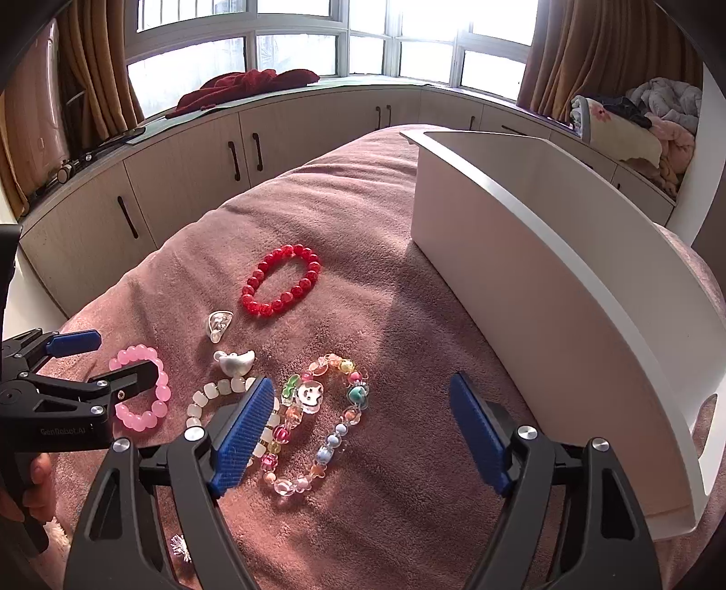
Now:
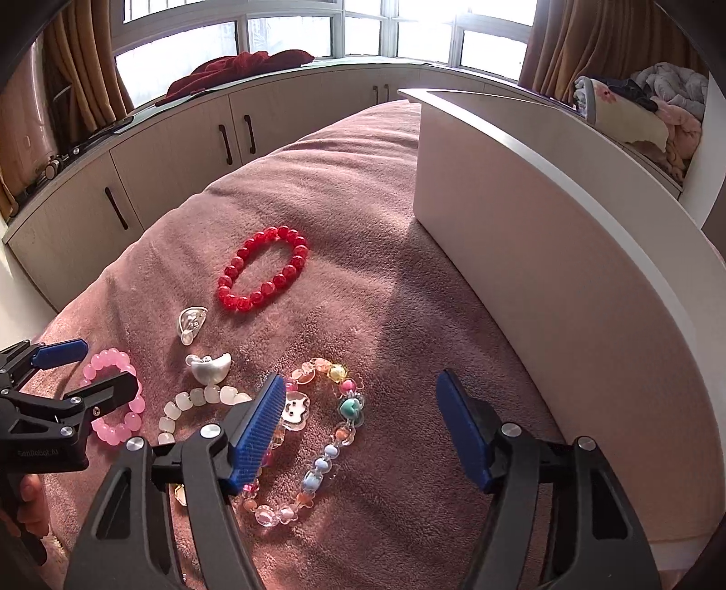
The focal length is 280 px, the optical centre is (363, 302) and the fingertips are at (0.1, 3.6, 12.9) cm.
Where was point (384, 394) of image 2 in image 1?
[385, 384]
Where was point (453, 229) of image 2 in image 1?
[445, 252]
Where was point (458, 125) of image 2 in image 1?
[449, 169]
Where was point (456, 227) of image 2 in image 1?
[447, 250]
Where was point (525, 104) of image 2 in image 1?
[514, 138]
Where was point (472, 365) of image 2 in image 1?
[458, 362]
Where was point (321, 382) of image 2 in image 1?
[332, 375]
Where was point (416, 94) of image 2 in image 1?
[414, 136]
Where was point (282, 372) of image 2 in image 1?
[298, 367]
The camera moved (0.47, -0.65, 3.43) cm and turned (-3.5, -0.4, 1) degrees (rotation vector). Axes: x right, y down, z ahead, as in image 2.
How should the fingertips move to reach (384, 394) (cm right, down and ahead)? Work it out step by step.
Match in image 1: (385, 384)
Lens distortion: small
With the camera's turn undone = (385, 384) rotated by (3.5, 0.4, -1) degrees = (388, 365)
Parallax in y = 365 - 394 = -29 px
Pixels from centre = 365 - 302 = 63 px
Depth = (focal length * move down - pixels from centre * move ahead) / parallax = (280 * (-0.65) - 63 * 3.43) / (-29) = (-182 - 216.09) / (-29) = -398.09 / (-29) = 13.7 cm
Right of the camera: about 1.1 cm
Down from the camera: about 4.7 cm
From the fingertips = (right, down, depth) - fingertips = (1.1, 4.7, 13.7) - (0.1, 3.6, 12.9) = (1.0, 1.1, 0.8) cm
Is that point where the fingertips would close? maybe
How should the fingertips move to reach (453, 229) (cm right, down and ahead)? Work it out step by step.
Match in image 1: (445, 252)
Lens distortion: small
With the camera's turn undone = (445, 252) rotated by (3.5, 0.4, -1) degrees = (447, 233)
Parallax in x = 447 - 453 = -6 px, too small to triangulate
Depth: about 16.1 cm
Right of the camera: about 5.6 cm
Down from the camera: about -4.4 cm
From the fingertips = (right, down, depth) - fingertips = (5.6, -4.4, 16.1) - (0.1, 3.6, 12.9) = (5.5, -8.0, 3.2) cm
Is that point where the fingertips would close? no
